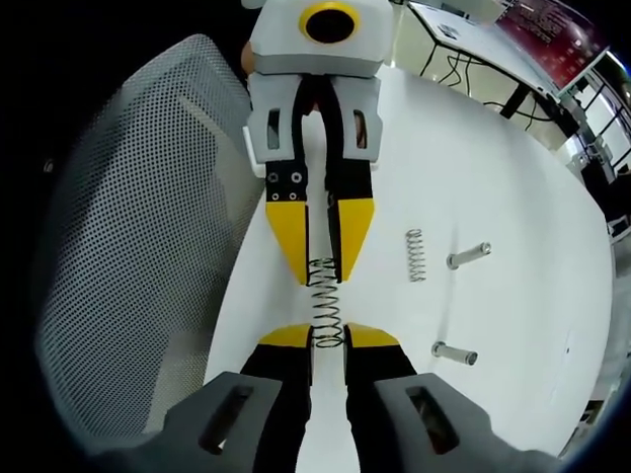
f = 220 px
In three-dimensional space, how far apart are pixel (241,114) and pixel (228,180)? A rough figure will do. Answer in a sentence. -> The distance from pixel (241,114) to pixel (228,180) is 7 centimeters.
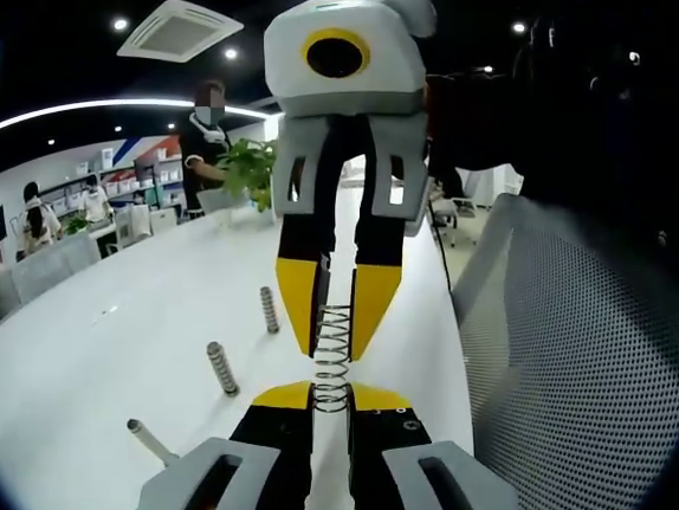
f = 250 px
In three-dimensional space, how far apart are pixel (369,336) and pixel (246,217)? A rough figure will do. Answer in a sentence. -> The distance from pixel (369,336) to pixel (246,217) is 109 centimeters.
